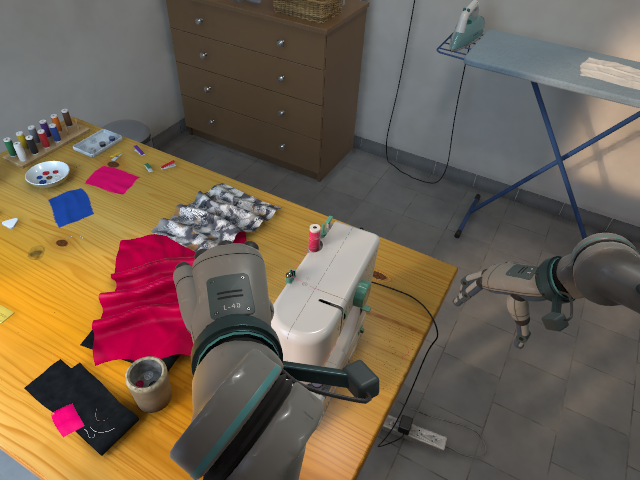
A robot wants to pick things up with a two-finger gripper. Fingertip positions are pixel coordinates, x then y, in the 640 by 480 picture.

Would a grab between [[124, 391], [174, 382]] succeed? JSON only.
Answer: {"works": true}

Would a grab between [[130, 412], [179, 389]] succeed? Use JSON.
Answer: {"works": false, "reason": "slips"}

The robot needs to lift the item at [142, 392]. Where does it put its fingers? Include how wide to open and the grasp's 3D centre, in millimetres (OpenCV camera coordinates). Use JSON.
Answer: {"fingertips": [[128, 401], [175, 380]], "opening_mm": 90, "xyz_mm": [-321, 289, 950]}

